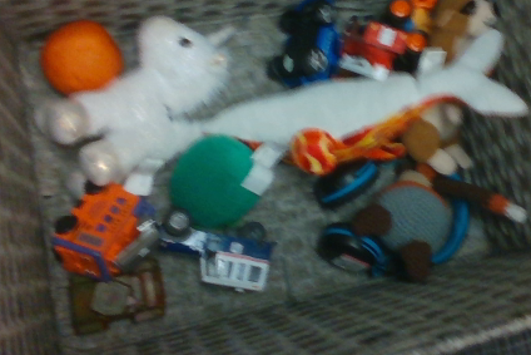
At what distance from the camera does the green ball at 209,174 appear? 87.5 cm or so.
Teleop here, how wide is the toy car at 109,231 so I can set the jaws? Something like 10.7 cm.
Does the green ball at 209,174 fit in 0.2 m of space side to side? yes
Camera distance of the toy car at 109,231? About 82.5 cm.
